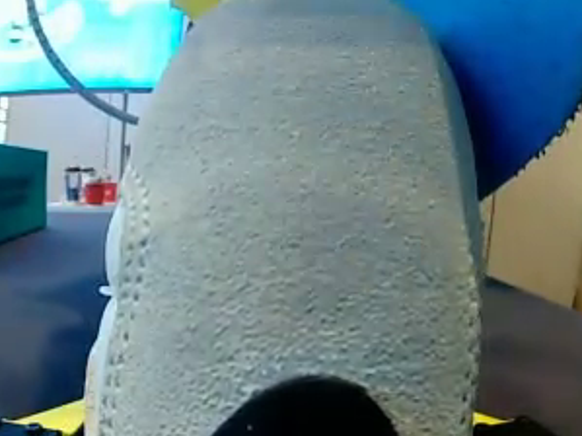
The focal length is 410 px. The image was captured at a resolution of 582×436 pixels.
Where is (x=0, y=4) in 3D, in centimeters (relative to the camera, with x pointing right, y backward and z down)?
(-114.1, -119.2, -89.2)

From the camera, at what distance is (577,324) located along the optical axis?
0.952ft

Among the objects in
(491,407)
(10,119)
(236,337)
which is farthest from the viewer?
(10,119)

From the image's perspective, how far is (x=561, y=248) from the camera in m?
2.38

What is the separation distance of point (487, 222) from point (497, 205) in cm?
12.7

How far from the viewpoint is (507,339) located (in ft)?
0.85

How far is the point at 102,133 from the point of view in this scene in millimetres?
2298

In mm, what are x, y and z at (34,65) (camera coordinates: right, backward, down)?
(-972, -1284, -609)

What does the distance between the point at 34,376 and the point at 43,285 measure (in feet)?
0.59

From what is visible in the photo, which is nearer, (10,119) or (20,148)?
(20,148)

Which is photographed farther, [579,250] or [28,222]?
[579,250]

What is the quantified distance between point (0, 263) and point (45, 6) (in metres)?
1.43

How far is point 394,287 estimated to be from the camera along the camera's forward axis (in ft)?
0.18

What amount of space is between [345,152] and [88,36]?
1.65 metres

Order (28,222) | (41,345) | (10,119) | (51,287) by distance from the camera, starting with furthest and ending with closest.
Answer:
(10,119), (28,222), (51,287), (41,345)

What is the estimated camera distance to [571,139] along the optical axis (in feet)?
7.53

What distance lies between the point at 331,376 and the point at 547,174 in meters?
2.85

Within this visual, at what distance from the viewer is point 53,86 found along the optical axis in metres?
1.32

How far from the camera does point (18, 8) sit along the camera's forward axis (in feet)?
4.02

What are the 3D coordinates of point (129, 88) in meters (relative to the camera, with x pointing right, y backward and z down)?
(-0.600, -1.418, -0.497)

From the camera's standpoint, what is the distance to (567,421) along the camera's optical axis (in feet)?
0.48

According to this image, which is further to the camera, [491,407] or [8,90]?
[8,90]

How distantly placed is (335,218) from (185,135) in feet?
0.08
